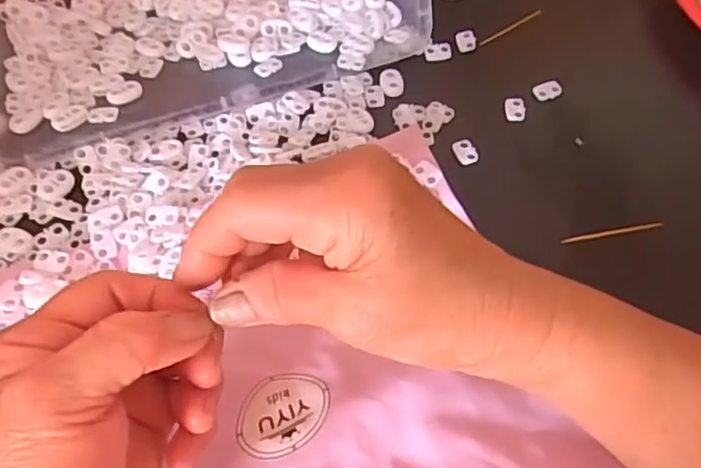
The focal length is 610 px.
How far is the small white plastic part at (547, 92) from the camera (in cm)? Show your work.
Edges: (533, 95), (561, 87)
Actual span ≈ 2.0 cm
Apparent span = sqrt((561 - 533)^2 + (95 - 87)^2) = 29 px
Distance = focal length * actual span / apparent span = 610 * 2.0 / 29 = 42.1 cm
